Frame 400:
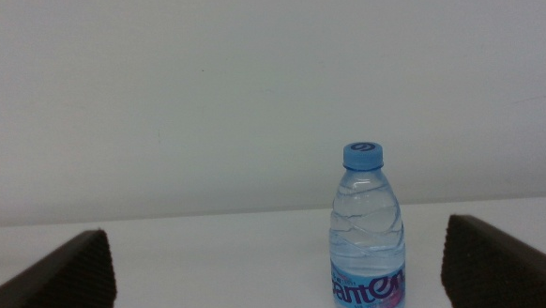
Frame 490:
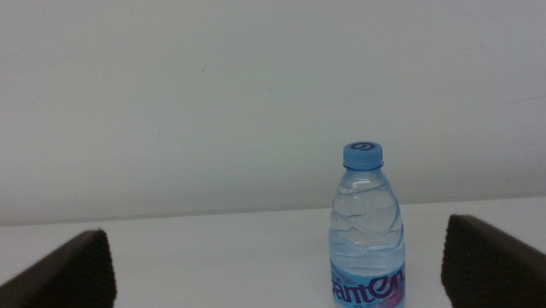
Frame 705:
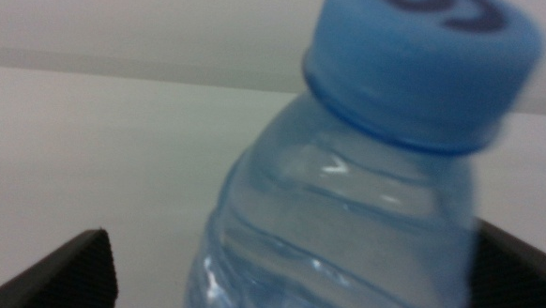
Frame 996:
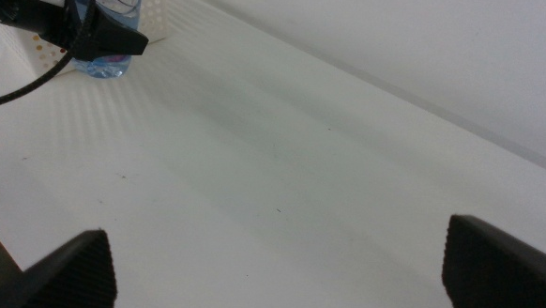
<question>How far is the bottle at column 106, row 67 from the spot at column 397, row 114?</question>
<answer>40.5 centimetres</answer>
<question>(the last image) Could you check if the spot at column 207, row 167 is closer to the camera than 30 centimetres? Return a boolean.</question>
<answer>false</answer>
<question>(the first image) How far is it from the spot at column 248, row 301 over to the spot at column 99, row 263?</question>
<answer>34.5 centimetres</answer>
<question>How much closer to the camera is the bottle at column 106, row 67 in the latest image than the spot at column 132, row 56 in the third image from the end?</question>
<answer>15.8 centimetres</answer>
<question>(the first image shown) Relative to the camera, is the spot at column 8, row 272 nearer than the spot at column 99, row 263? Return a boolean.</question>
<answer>false</answer>
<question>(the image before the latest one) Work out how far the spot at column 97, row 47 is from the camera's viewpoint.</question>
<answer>34.4 centimetres</answer>
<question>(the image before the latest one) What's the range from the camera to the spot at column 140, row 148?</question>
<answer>25.3 centimetres</answer>
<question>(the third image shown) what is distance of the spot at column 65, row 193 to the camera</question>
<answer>21.8 centimetres</answer>
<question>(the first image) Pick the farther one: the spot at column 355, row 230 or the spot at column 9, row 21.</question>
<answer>the spot at column 9, row 21</answer>
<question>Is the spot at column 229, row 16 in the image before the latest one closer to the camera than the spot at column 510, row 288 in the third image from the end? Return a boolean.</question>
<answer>false</answer>
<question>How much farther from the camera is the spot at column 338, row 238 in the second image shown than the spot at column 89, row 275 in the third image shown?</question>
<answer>25.2 centimetres</answer>
